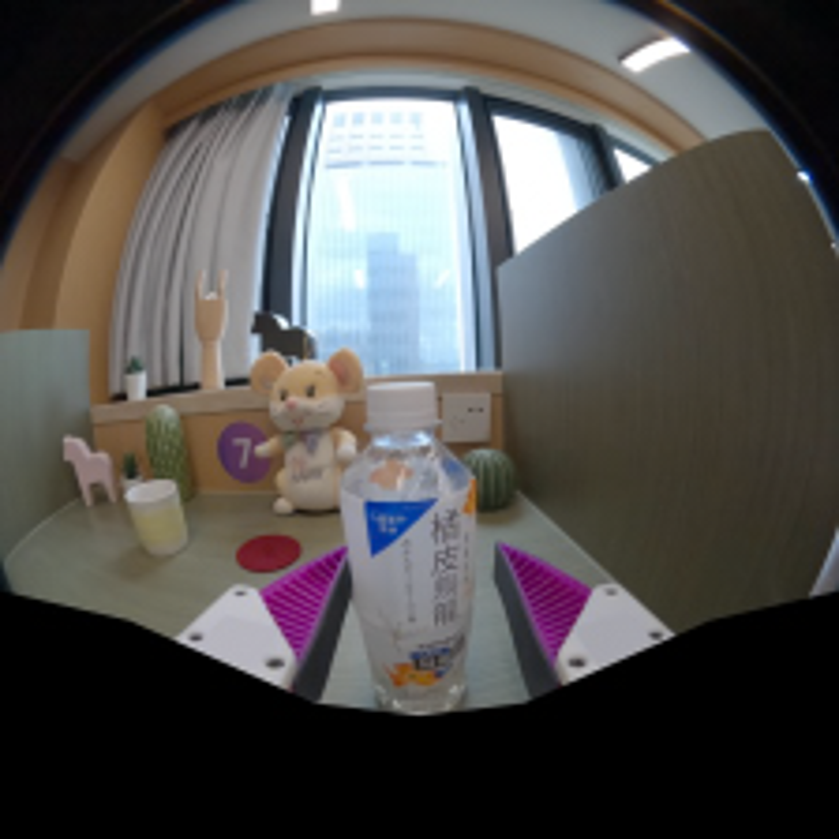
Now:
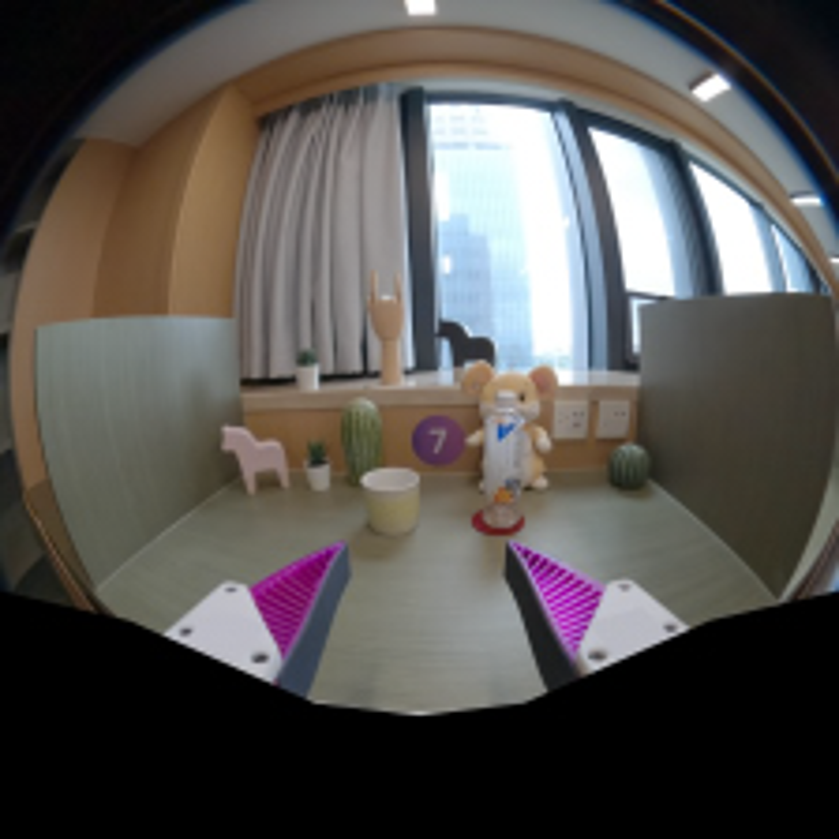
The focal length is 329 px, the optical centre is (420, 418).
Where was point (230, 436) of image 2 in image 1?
[68, 447]
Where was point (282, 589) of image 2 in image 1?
on the gripper
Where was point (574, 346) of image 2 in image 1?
[464, 350]
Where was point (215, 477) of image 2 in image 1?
[67, 488]
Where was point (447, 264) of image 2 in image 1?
[315, 264]
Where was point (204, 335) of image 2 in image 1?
[58, 346]
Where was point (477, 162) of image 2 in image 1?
[361, 158]
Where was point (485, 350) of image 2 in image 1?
[296, 343]
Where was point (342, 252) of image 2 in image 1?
[196, 256]
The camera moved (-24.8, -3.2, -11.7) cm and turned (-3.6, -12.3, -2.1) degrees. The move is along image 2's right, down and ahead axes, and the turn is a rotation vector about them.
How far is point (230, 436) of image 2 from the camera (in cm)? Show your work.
Same point in image 1: (68, 447)
Lens distortion: too large to triangulate
Depth by eye ~ 60.9 cm
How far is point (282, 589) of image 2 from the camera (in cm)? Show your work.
Same point in image 1: it moves with the camera, so can't triangulate
Depth by eye ~ 10.1 cm
